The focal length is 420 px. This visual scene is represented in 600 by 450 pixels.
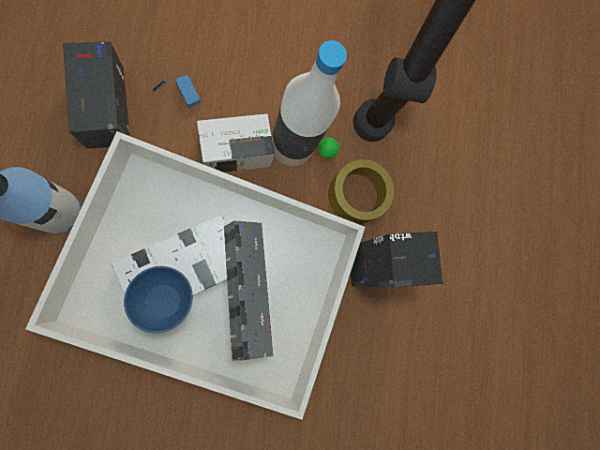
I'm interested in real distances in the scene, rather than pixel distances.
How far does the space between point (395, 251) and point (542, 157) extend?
47.6cm

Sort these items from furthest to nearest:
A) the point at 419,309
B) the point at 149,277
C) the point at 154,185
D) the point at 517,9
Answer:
the point at 517,9, the point at 419,309, the point at 154,185, the point at 149,277

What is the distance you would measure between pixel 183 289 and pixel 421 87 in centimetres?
44.7

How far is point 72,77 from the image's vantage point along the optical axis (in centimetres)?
61.4

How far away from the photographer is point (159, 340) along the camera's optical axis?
65.6 centimetres

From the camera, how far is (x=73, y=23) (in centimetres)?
70.4

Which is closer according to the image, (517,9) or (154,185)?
(154,185)

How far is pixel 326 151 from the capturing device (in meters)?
0.712

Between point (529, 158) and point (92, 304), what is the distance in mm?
820

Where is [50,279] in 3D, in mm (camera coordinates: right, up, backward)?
(-343, -75, -577)

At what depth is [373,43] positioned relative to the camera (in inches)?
31.08

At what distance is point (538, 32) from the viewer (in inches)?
33.59

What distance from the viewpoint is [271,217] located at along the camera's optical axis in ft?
2.332

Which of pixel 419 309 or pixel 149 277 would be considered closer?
pixel 149 277

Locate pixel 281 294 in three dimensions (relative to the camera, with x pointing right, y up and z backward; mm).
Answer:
(-30, -116, -696)

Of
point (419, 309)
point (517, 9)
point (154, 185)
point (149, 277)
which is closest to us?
point (149, 277)

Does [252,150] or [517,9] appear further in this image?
[517,9]

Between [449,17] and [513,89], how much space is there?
420 millimetres

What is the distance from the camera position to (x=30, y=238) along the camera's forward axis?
2.129 feet

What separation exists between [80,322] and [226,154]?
34.1cm

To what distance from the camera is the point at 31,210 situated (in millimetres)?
518

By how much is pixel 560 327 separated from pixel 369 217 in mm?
424

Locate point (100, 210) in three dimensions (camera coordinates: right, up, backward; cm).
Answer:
(-30.8, 2.2, -64.8)
